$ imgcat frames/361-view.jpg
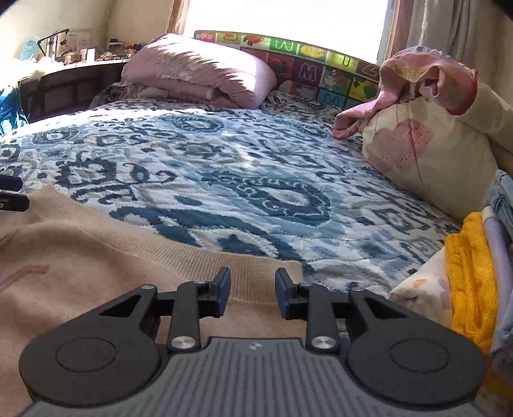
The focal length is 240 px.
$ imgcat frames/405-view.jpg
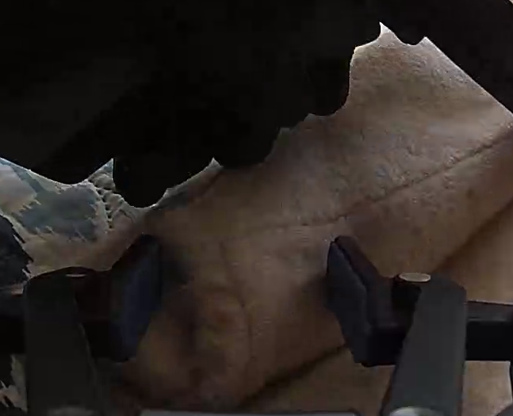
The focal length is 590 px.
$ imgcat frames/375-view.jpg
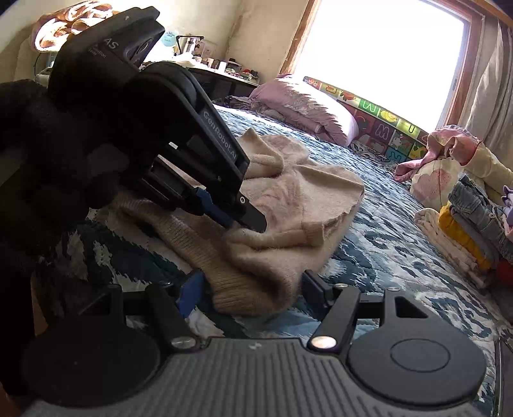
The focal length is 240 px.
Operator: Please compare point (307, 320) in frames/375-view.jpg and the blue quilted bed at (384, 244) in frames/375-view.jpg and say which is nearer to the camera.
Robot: Point (307, 320) in frames/375-view.jpg.
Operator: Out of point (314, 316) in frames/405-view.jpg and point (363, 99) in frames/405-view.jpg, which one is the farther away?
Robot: Point (363, 99) in frames/405-view.jpg.
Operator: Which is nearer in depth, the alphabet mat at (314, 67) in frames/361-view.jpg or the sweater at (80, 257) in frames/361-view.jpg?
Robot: The sweater.
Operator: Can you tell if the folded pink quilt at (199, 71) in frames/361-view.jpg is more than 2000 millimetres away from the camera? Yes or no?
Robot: No.
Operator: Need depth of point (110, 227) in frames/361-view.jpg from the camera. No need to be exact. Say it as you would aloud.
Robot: One hundred ninety-six millimetres.
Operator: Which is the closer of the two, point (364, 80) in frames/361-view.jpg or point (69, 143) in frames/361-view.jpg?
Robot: Point (69, 143) in frames/361-view.jpg.
